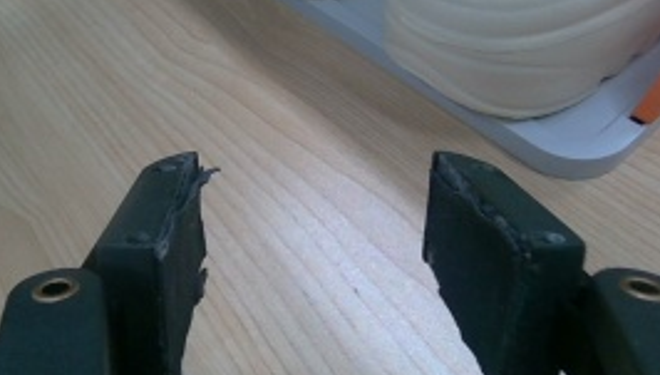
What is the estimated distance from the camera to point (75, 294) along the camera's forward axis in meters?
0.07

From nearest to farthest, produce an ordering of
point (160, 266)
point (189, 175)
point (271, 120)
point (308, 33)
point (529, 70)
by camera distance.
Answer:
point (160, 266) → point (189, 175) → point (529, 70) → point (271, 120) → point (308, 33)

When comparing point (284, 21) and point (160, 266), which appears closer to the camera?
point (160, 266)

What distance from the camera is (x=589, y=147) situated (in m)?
0.20

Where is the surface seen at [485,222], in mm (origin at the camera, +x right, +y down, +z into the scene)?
(23, 5, 84)

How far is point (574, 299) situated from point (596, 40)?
0.437 ft

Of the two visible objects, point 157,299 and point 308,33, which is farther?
point 308,33

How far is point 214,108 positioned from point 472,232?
0.18 meters

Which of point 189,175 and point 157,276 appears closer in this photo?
point 157,276

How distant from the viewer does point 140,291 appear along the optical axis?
0.07 meters

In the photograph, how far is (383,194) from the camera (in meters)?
0.21

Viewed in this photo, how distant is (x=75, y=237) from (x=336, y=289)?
0.370 ft

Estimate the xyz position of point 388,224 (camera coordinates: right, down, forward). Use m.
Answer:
(0.021, 0.014, 0.204)

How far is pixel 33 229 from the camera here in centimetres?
22.3

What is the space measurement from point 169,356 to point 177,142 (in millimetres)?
176

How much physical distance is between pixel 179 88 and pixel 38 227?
0.299 feet

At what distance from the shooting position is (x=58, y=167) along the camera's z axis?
0.24 meters

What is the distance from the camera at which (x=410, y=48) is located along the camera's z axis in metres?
0.20

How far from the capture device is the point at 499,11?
6.71 inches

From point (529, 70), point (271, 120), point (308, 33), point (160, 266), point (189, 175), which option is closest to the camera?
point (160, 266)

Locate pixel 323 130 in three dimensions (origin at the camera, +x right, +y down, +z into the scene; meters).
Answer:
(-0.003, -0.025, 0.232)

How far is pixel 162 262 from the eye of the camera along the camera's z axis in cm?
7.1
